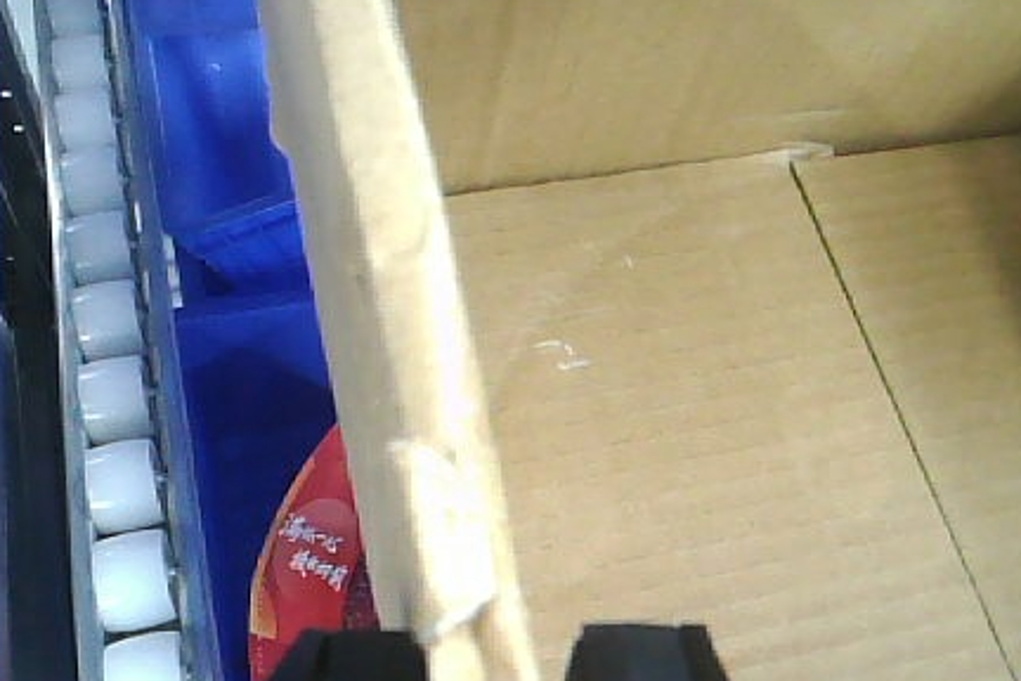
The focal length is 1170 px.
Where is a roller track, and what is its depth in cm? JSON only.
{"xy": [119, 471], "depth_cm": 43.1}
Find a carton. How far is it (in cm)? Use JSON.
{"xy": [745, 568], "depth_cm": 31.2}
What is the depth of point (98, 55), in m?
0.584
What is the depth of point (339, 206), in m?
0.123
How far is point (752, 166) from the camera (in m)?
0.363
